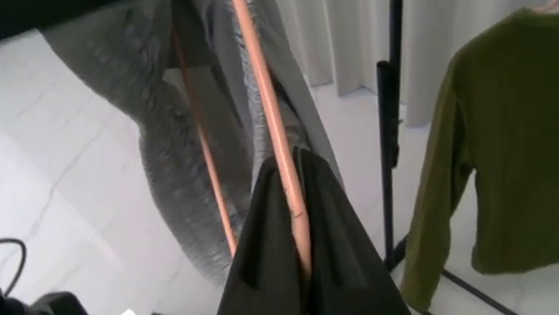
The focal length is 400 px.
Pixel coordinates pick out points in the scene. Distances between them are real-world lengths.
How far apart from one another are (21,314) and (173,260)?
967 millimetres

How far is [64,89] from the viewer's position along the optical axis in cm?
232.4

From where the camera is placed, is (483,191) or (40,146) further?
(40,146)

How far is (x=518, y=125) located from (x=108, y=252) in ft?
4.511

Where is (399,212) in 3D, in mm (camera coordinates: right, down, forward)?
(406, 187, 1398)

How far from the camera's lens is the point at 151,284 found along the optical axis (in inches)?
52.52

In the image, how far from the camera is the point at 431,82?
5.015 ft

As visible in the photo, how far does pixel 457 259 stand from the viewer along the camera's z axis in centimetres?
124.2

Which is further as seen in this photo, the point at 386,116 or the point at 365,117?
the point at 365,117

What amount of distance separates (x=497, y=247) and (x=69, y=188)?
1.651m

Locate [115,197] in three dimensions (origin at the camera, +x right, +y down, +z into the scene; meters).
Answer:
(-0.688, 0.165, 1.645)

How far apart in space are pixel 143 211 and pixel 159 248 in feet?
0.688

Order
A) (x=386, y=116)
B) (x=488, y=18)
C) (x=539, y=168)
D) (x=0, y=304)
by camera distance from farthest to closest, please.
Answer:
(x=488, y=18) > (x=386, y=116) > (x=539, y=168) > (x=0, y=304)

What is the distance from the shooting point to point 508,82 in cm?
50.3

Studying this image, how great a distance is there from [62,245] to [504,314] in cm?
151.8

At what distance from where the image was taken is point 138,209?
1578mm

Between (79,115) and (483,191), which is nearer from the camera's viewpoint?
(483,191)

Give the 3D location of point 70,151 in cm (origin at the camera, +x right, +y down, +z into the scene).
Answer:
(-102.0, -3.2, 190.7)

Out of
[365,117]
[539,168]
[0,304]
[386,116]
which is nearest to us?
[0,304]

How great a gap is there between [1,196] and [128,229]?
75.0 cm

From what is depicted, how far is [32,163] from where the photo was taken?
1.895 meters

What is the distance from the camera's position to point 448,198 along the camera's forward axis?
0.631 m

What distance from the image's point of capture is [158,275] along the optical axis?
1.353 metres
